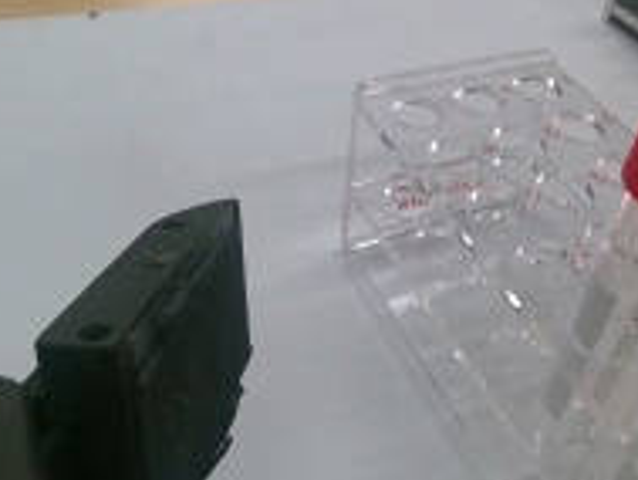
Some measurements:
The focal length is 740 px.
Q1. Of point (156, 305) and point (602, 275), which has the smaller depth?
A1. It's point (156, 305).

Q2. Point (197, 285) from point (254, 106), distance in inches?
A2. Approximately 11.0 inches.

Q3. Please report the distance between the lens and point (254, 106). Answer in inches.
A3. It's 13.8 inches away.

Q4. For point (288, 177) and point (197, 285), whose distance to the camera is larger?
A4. Point (288, 177) sits farther back.

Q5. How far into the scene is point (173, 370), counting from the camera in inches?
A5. Point (173, 370) sits about 2.9 inches away.

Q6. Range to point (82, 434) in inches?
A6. Point (82, 434) sits about 2.7 inches away.

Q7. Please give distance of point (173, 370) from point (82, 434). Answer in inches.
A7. Around 0.4 inches.

